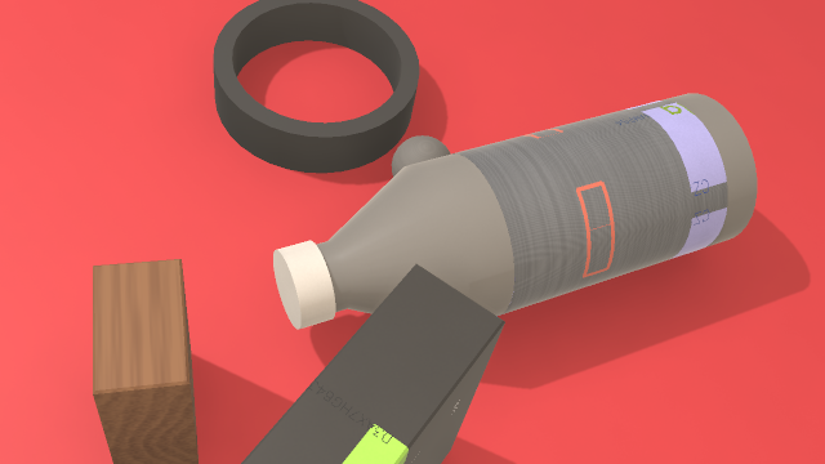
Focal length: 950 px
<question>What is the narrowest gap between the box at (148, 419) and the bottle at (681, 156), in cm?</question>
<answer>3.6</answer>
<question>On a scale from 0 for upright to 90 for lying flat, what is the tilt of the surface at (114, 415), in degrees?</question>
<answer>0</answer>
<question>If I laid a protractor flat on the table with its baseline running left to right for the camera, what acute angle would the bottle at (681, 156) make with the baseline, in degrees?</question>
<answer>24</answer>
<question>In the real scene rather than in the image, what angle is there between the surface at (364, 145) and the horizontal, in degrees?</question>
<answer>90</answer>
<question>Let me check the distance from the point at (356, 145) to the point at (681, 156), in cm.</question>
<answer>13.6</answer>
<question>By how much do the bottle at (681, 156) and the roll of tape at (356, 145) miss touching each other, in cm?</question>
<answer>3.7</answer>
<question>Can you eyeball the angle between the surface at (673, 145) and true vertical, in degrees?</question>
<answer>81</answer>
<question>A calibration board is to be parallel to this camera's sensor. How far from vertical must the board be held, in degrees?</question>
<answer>53</answer>
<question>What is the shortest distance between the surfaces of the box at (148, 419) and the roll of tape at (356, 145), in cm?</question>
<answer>9.8</answer>
